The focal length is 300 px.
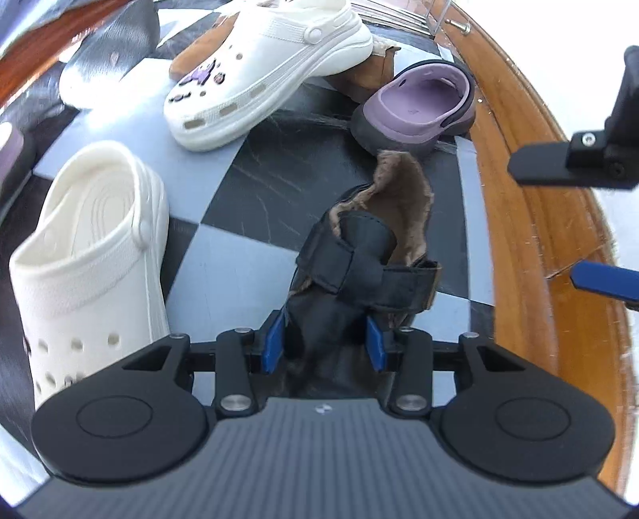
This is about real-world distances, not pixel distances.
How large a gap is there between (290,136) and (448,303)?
0.250m

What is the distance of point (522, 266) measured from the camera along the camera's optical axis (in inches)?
12.67

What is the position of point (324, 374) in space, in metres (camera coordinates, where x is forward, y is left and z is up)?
(0.134, -0.001, -0.059)

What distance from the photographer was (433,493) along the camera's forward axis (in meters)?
0.036

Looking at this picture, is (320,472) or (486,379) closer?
(320,472)

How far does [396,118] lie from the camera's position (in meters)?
0.296

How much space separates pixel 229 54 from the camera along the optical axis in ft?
0.788

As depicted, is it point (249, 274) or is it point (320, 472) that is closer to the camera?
point (320, 472)

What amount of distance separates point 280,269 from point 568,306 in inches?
13.67

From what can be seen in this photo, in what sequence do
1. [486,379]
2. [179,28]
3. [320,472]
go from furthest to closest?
[179,28]
[486,379]
[320,472]

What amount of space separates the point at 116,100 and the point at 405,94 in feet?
1.300

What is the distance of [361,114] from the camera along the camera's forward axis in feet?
1.075

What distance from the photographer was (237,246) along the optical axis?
0.254m

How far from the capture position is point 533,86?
0.382 m

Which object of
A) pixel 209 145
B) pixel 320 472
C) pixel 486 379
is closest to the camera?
pixel 320 472

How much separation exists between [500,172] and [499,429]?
45.7cm

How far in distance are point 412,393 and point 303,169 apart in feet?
0.905

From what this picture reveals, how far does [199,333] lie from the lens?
214mm

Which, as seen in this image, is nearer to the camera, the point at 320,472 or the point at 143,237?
the point at 320,472

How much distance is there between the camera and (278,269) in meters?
0.254

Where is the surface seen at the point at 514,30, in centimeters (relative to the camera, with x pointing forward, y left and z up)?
(41.4, -42.2, 48.4)

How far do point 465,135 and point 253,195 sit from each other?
35.4 centimetres

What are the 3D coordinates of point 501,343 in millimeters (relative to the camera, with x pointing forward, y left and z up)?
(266, -189, -99)
